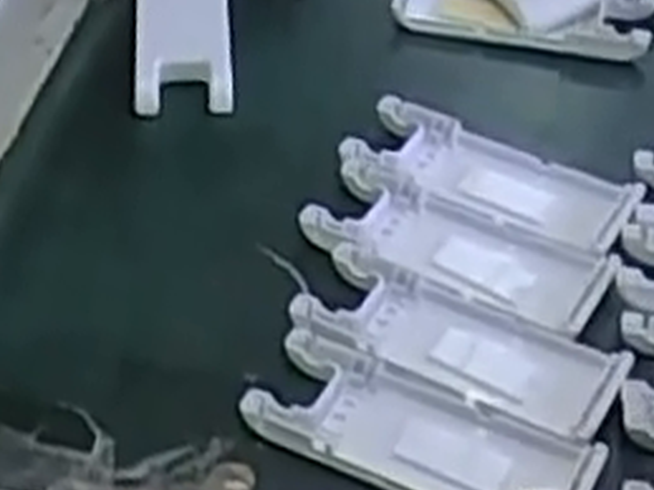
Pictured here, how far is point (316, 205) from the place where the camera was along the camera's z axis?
0.512 meters

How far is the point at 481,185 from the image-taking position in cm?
53.0

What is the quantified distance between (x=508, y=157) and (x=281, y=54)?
11.1cm

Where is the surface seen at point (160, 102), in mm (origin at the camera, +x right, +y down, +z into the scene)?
(-67, -57, 567)

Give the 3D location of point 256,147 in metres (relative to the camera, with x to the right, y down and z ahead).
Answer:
(-0.028, -0.038, 0.556)

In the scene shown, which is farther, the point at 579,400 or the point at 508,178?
the point at 508,178

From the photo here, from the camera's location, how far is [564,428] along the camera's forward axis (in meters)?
0.450

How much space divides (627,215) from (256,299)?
132 millimetres

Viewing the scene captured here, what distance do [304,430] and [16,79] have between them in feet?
0.700

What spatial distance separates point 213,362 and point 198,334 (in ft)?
0.045

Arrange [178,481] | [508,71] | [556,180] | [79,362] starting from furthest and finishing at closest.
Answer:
[508,71]
[556,180]
[79,362]
[178,481]

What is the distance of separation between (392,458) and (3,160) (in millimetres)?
197

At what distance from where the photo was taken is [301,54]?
0.594m

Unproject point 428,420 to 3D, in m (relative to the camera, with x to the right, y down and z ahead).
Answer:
(0.031, 0.055, 0.454)

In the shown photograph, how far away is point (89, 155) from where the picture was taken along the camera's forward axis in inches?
21.58

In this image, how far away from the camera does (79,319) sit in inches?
19.21

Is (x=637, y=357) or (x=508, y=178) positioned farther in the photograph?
(x=508, y=178)

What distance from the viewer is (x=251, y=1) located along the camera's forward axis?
0.617 metres

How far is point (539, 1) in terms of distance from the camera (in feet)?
1.952

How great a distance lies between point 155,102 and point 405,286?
5.48 inches

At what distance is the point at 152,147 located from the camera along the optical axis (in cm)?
55.6

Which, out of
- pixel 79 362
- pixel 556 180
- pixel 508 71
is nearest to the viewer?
pixel 79 362

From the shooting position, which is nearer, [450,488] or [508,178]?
[450,488]
